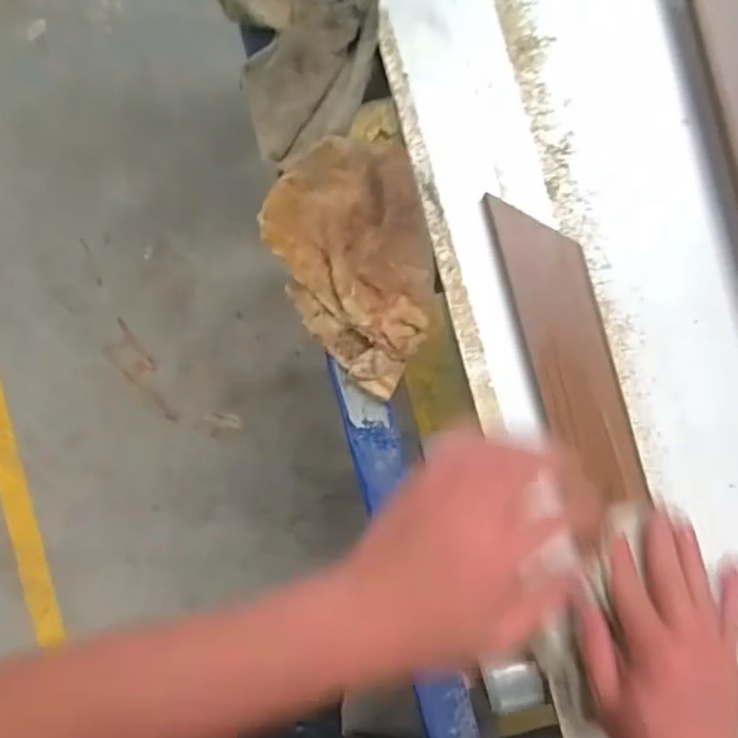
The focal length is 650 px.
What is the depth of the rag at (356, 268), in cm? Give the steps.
Endpoints: (287, 168), (394, 393)
Actual size ≈ 18.7 cm
Size in the image = √((394 − 287)² + (393 − 168)²) = 249 px
Depth = focal length × actual size ÷ size in the image = 650 × 18.7 ÷ 249 = 48.8 cm
